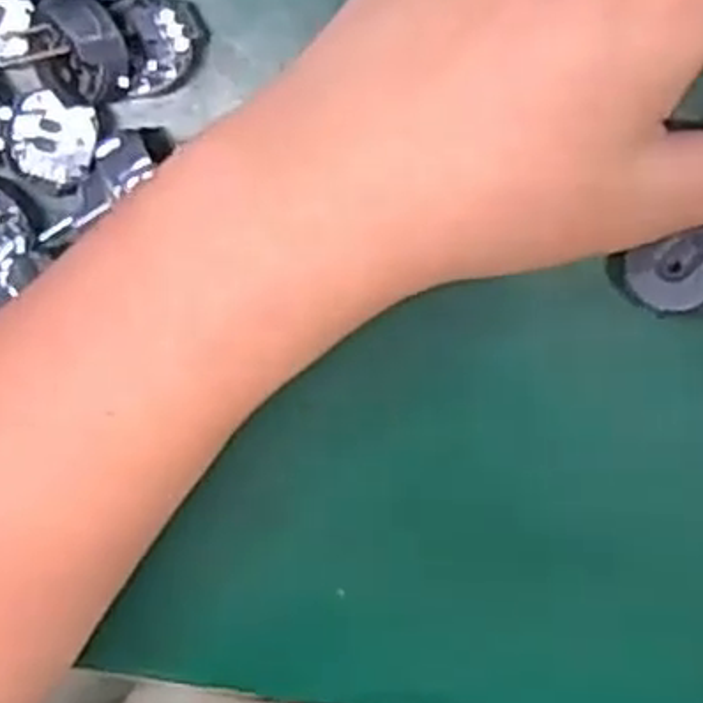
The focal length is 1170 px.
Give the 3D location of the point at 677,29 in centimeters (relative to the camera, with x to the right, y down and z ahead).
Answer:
(6.6, -6.6, 23.7)

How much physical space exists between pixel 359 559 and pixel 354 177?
0.13 m

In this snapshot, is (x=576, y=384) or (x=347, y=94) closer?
(x=347, y=94)

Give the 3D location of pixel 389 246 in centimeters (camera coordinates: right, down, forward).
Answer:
(0.8, -2.2, 24.8)

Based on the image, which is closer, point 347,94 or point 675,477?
point 347,94

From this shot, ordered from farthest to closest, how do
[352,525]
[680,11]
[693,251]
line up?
[352,525] > [693,251] > [680,11]

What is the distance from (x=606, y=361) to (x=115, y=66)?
154mm

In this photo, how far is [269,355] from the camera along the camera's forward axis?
0.839 feet

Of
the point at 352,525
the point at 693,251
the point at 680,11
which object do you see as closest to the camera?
the point at 680,11

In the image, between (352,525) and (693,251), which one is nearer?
(693,251)

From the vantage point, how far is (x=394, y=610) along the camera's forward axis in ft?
1.15

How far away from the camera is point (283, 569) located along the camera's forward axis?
1.090 feet

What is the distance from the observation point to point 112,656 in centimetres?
32.0

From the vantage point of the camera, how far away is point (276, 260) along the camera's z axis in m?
0.25

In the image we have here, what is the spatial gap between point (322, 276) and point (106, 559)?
0.10 meters

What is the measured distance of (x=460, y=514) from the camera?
33.9 centimetres

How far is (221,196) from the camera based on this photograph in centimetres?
25.1

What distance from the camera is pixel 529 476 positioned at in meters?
0.34

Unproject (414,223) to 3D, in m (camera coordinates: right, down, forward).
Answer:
(0.013, -0.027, 0.247)

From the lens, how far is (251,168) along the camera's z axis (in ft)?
0.82

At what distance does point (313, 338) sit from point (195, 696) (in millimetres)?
139

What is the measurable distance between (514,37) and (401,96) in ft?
0.09

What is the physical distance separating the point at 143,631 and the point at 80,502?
0.06 metres
